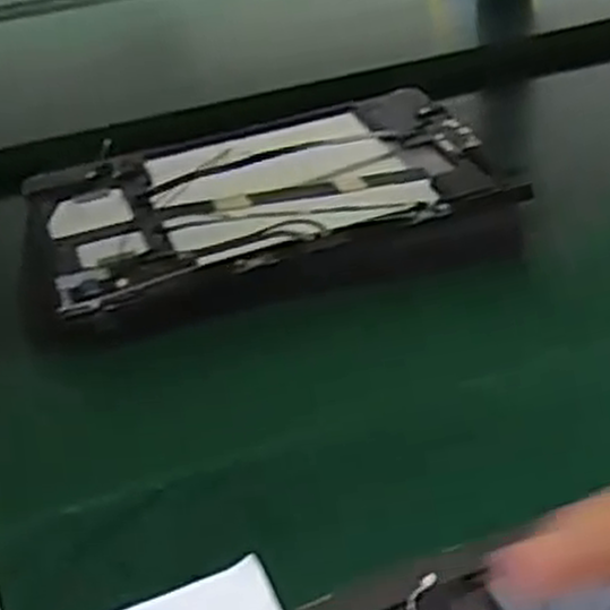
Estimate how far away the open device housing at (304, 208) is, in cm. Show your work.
Opposite edges: (25, 266), (480, 141)
Real size ≈ 25.0 cm
Apparent size = √((480 − 25)² + (266 − 141)²) = 472 px
Focal length ≈ 910 px
Depth = focal length × real size / apparent size = 910 × 25.0 / 472 = 48.2 cm
